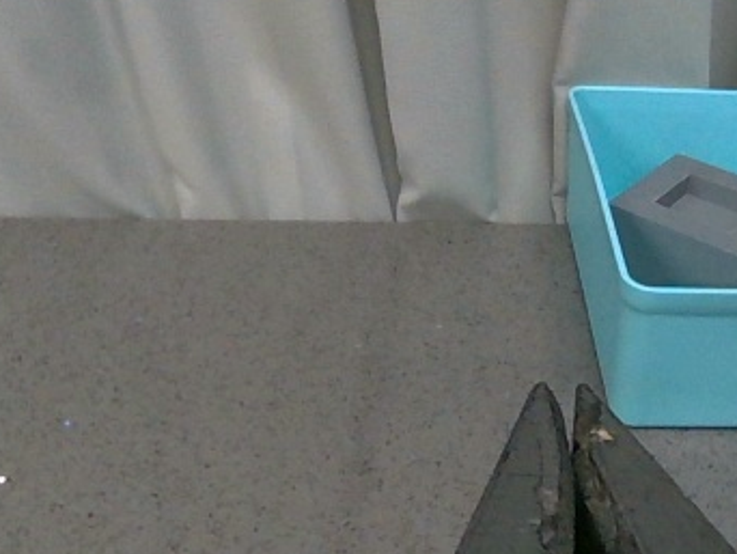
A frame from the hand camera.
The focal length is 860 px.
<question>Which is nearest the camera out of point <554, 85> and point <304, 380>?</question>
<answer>point <304, 380></answer>
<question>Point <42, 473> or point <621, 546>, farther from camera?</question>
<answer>point <42, 473></answer>
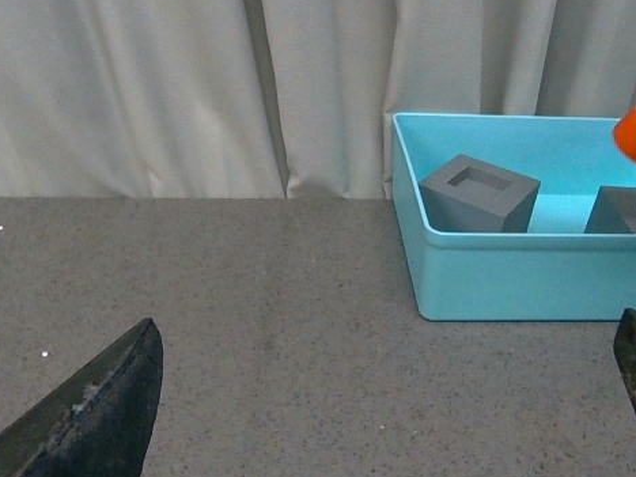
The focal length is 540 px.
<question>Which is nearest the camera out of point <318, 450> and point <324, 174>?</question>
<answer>point <318, 450></answer>
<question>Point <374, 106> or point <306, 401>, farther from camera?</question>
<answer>point <374, 106></answer>
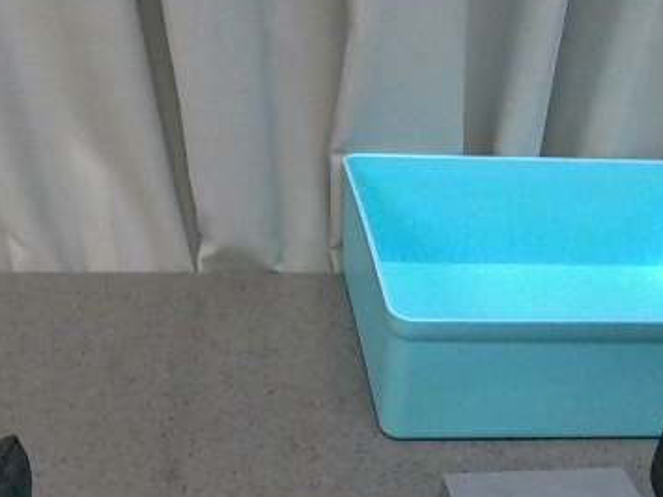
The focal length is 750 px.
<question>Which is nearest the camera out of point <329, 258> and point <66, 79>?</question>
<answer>point <66, 79></answer>
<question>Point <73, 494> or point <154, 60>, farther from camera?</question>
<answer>point <154, 60></answer>
